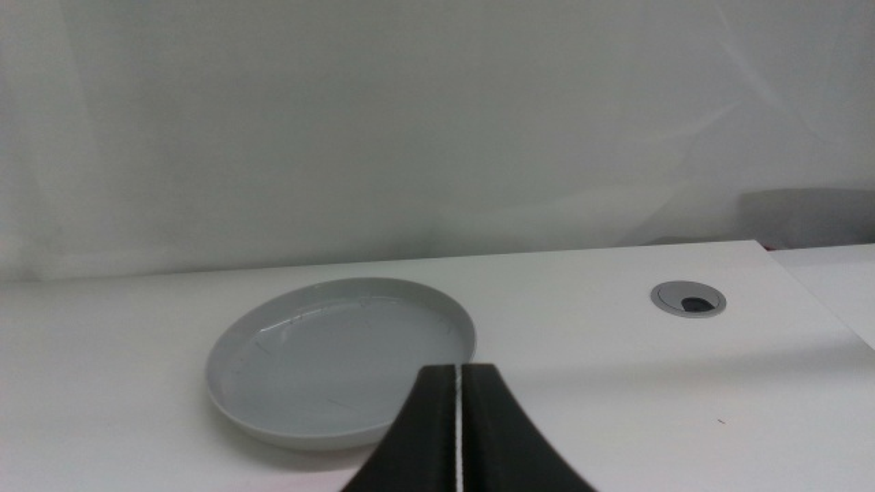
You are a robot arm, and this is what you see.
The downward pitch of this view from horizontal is 24°.
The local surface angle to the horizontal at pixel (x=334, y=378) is 2°.
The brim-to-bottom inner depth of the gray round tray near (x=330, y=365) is 14 millimeters.
